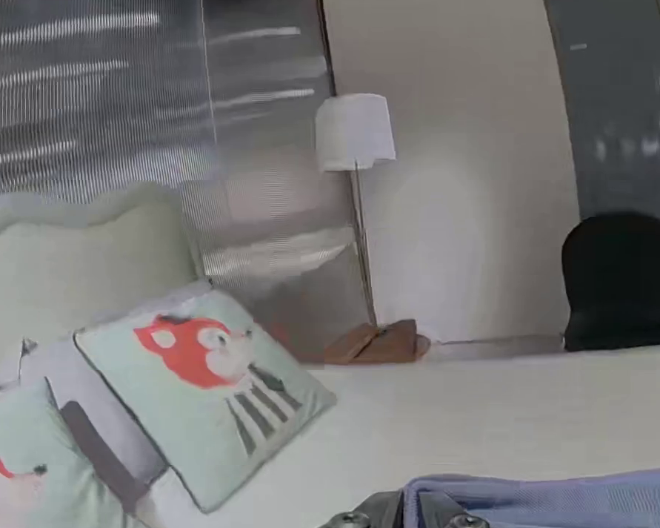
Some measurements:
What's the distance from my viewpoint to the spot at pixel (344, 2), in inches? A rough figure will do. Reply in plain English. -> Relative to the camera, the spot at pixel (344, 2) sits at a depth of 99 in.
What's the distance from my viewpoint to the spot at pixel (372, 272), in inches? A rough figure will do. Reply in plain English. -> Relative to the camera, the spot at pixel (372, 272) sits at a depth of 104 in.
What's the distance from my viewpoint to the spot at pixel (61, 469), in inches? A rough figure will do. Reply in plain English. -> Relative to the camera, the spot at pixel (61, 469) sits at a depth of 18 in.
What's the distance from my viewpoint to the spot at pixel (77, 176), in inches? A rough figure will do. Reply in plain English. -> Relative to the camera, the spot at pixel (77, 176) sits at a depth of 41 in.
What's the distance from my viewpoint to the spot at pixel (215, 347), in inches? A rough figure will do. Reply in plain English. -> Relative to the camera, the spot at pixel (215, 347) sits at a depth of 32 in.
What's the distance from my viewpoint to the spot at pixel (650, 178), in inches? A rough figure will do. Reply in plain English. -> Relative to the camera, the spot at pixel (650, 178) sits at a depth of 74 in.
